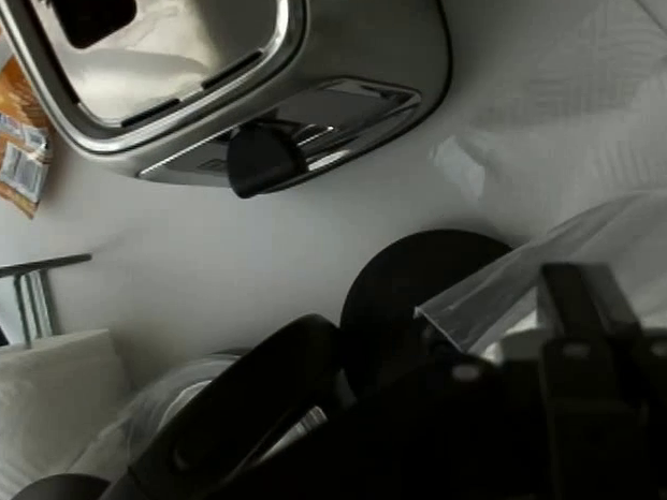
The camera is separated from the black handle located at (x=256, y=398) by 39.7 cm.
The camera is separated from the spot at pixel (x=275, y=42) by 32.5 cm.
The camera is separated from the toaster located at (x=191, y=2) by 33.9 cm.
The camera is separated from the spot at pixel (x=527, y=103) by 46.3 cm.
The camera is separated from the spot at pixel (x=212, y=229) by 55.2 cm.
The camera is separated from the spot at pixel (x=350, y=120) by 42.1 cm.
